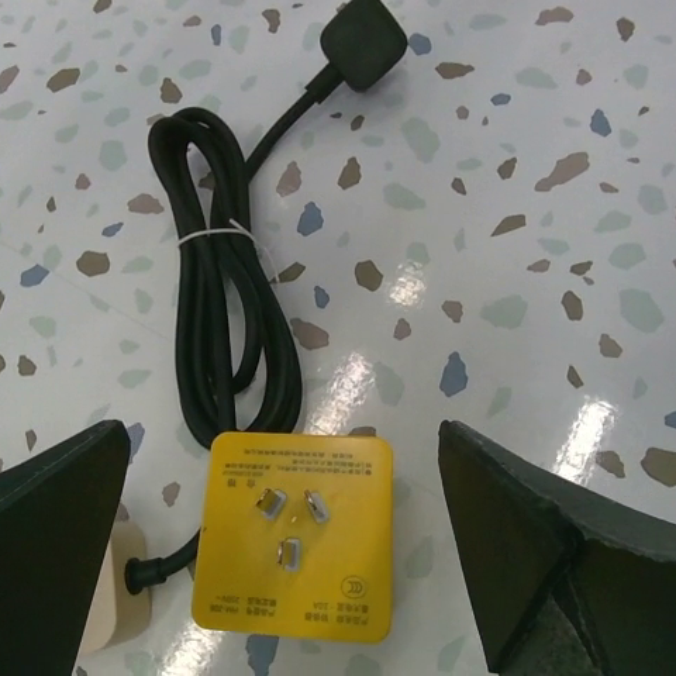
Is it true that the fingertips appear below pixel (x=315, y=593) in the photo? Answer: No.
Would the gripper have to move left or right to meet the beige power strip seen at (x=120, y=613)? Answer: Looks like left.
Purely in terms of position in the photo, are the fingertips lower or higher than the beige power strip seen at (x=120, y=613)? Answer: In the photo, the fingertips appear higher than the beige power strip seen at (x=120, y=613).
